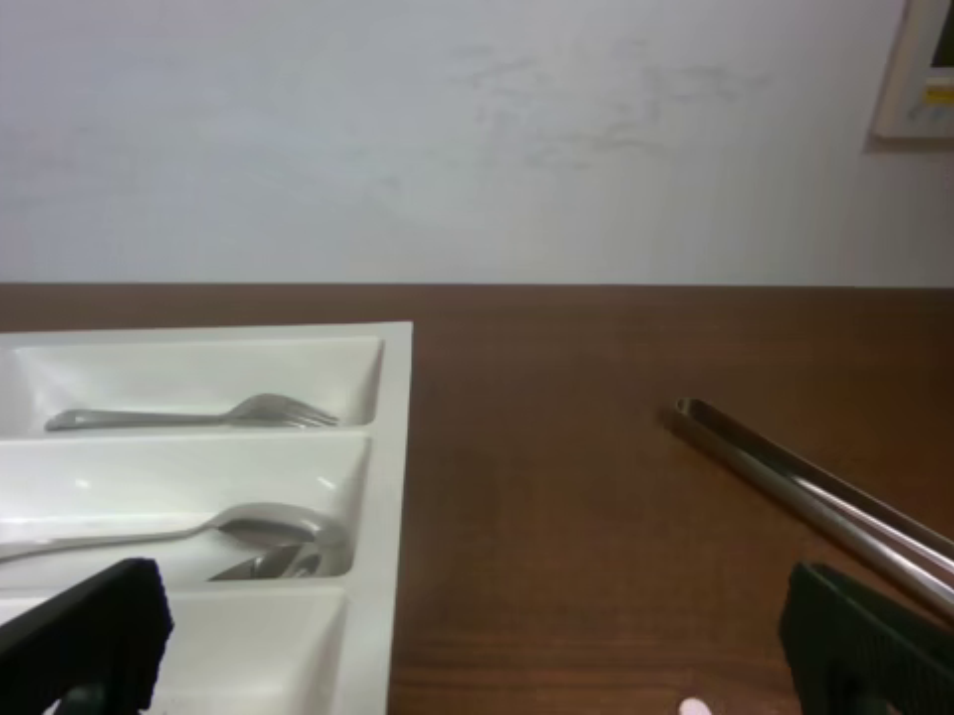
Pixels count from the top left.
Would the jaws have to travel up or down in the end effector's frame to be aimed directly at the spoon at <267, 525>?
Down
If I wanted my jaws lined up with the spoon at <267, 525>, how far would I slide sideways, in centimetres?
Left 10 cm
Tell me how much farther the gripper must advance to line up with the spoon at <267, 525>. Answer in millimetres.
191 mm
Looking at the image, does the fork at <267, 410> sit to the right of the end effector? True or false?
False
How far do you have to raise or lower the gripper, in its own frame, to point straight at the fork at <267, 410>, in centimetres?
Down 14 cm
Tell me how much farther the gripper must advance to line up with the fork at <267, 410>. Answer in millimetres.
298 mm
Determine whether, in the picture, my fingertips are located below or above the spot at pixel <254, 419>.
Below
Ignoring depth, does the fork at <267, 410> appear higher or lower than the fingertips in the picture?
Higher
